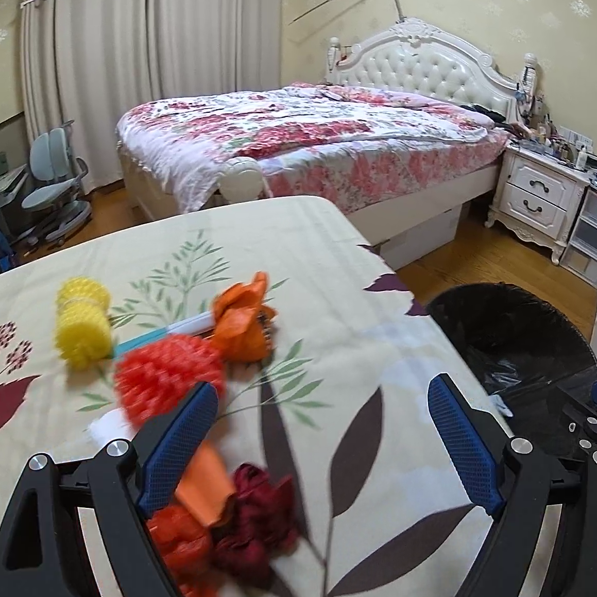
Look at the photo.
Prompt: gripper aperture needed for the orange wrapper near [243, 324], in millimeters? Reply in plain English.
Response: In reality, the orange wrapper near [243, 324] is 43 millimeters wide.

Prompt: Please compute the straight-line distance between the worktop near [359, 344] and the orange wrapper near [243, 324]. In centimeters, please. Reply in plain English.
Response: The distance of the worktop near [359, 344] from the orange wrapper near [243, 324] is about 9 centimeters.

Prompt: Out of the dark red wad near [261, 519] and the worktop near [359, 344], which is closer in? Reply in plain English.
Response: Looking at the dark red wad near [261, 519] and the worktop near [359, 344], the camera sits closer to the dark red wad.

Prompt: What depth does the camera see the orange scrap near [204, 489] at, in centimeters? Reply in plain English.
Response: The camera is separated from the orange scrap near [204, 489] by 13 centimeters.

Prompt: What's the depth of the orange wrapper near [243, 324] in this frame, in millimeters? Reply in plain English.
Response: The orange wrapper near [243, 324] sits 203 millimeters from the camera.

